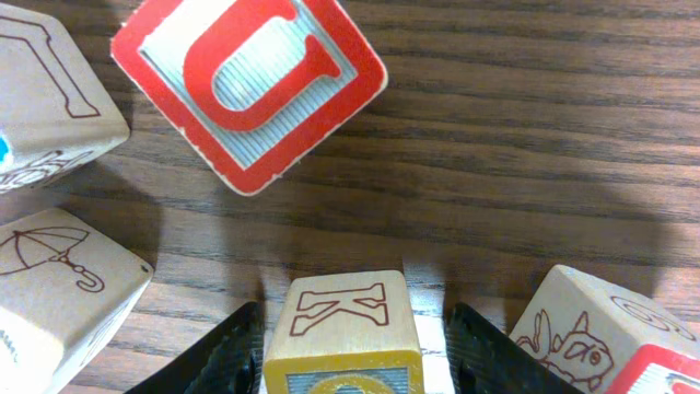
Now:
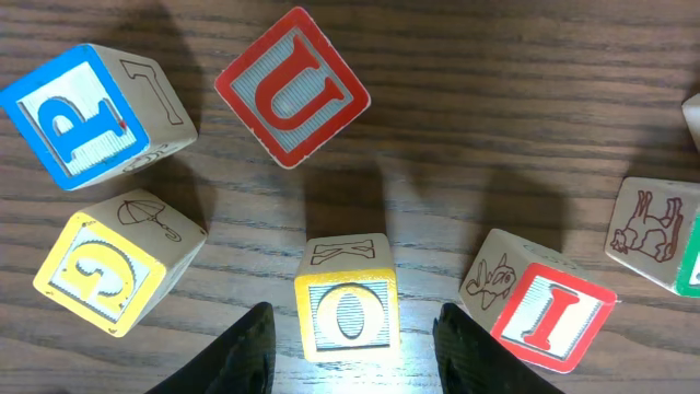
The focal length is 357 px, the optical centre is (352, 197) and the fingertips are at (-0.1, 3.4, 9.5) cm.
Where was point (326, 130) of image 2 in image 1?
[310, 131]
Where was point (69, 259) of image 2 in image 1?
out of view
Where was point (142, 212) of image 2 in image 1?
[43, 249]
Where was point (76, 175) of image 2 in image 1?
out of view
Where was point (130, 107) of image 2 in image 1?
out of view
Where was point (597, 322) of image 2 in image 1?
out of view
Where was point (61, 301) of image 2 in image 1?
out of view
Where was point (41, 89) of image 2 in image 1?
out of view
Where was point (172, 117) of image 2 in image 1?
[75, 106]
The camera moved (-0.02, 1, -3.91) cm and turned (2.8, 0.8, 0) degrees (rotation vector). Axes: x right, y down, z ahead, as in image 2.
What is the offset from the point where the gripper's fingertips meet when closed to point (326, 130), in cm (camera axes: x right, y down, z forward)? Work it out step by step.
In image 1: (310, 131)
Lens distortion: small
Without the rotation = (310, 131) rotated by (-2.8, -0.8, 0) degrees = (305, 149)
Shift in x = 305 - 326 = -21 px
Pixels from centre = 305 - 352 = -47 px
Depth = (focal length * move right - pixels from centre * move ahead) / shift = (357 * (-0.02) - (-47) * (-3.91)) / (-21) = (-7.14 - 183.77) / (-21) = -190.91 / (-21) = 9.1 cm
Right of the camera = (x - centre x) * depth / focal length = (326 - 352) * 9.1 / 357 = -0.7 cm
Down from the camera = (y - centre y) * depth / focal length = (130 - 197) * 9.1 / 357 = -1.7 cm
From the fingertips = (right, down, depth) - fingertips = (-0.7, -1.7, 9.1) - (-0.1, 3.4, 9.5) = (-0.6, -5.1, -0.4) cm
Between the fingers? no
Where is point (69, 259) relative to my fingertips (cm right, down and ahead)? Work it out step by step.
In image 1: out of view, so can't triangulate
Depth ≈ 10.1 cm
Right of the camera = (x - centre x) * depth / focal length = (69 - 352) * 10.1 / 357 = -8.0 cm
Down from the camera = (y - centre y) * depth / focal length = (259 - 197) * 10.1 / 357 = 1.8 cm
From the fingertips = (right, down, depth) - fingertips = (-8.0, 1.8, 10.1) - (-0.1, 3.4, 9.5) = (-7.9, -1.6, 0.6) cm
Between the fingers? no
